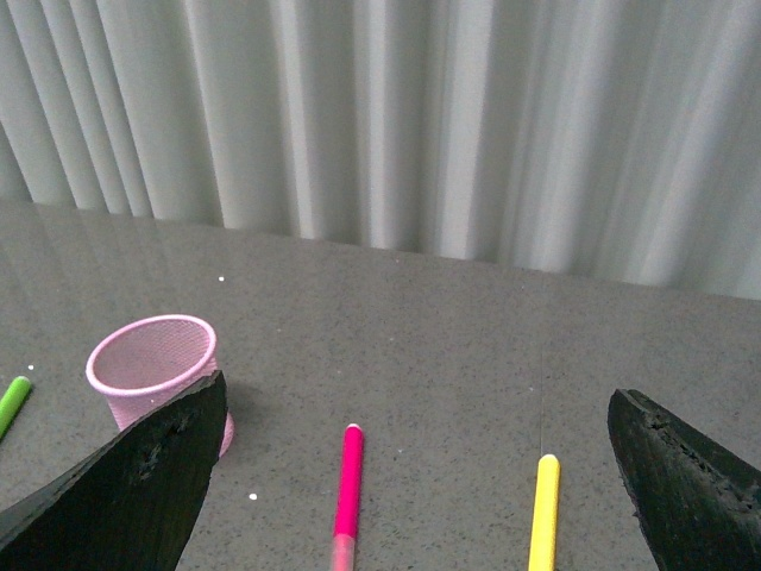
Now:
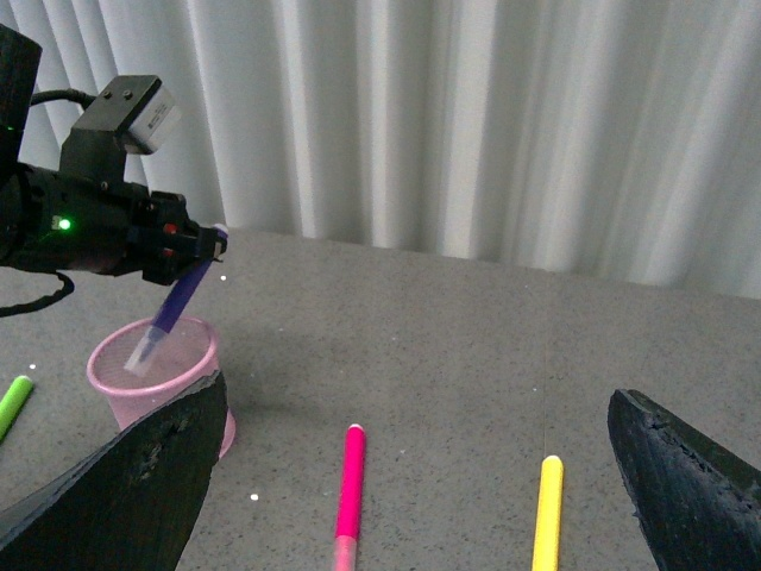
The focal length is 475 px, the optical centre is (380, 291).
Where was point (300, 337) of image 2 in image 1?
[298, 337]
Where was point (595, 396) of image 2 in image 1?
[591, 396]
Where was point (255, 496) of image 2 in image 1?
[253, 496]
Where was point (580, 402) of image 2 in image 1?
[577, 401]
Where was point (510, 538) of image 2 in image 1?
[507, 536]
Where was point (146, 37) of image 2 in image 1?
[144, 39]
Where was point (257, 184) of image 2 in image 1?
[255, 186]
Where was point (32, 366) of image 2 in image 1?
[31, 367]
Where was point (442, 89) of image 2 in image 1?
[439, 91]
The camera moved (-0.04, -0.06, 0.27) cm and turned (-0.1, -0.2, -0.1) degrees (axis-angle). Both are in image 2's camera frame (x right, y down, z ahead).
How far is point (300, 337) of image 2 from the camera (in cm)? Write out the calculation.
Same point in image 1: (298, 337)
Lens distortion: small
With the camera's turn undone = (298, 337) rotated by (0.1, 0.2, 0.1) degrees = (300, 336)
Parallax in y = 336 - 337 = -1 px, too small to triangulate
Estimated depth ≈ 51.4 cm
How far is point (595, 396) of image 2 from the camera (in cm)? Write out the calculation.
Same point in image 1: (591, 396)
Lens distortion: small
With the camera's turn undone = (591, 396) rotated by (0.1, 0.2, 0.1) degrees = (593, 396)
Parallax in x = 593 - 595 = -2 px, too small to triangulate
Estimated depth ≈ 43.7 cm
